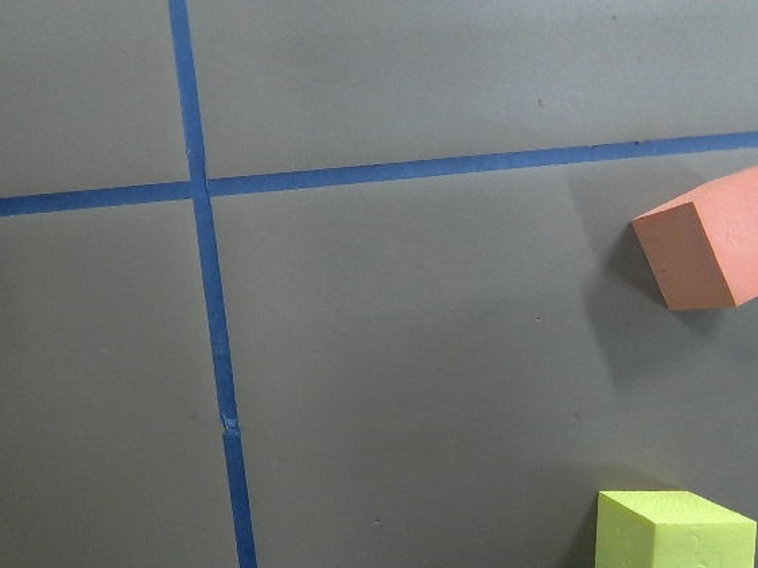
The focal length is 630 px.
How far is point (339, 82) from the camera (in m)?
0.362
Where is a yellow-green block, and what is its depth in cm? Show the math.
Position in the image: (673, 559)
Opposite edges: (595, 563), (753, 563)
Span in the image = 753 - 595 = 158 px
Physical span: about 8.5 cm
Depth = focal length * physical span / span in the image = 630 * 8.5 / 158 = 33.9 cm
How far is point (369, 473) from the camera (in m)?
0.369
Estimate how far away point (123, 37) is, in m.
0.346
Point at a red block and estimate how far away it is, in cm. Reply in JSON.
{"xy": [715, 242], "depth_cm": 33.1}
